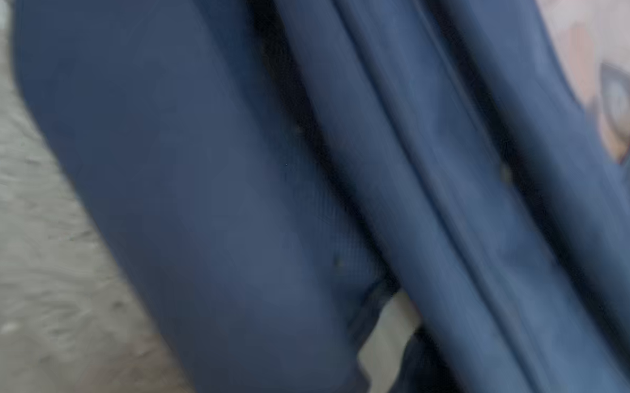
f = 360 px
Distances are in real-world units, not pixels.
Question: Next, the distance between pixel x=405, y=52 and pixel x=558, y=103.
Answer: about 37 mm

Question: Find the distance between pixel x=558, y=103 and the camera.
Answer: about 77 mm

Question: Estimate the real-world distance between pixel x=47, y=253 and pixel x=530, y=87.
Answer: about 114 mm

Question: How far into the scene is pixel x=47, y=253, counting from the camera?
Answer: about 87 mm

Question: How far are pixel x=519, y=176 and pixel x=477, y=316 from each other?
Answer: about 33 mm

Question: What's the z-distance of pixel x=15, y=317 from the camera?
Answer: about 82 mm

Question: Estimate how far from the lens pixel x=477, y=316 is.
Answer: about 71 mm

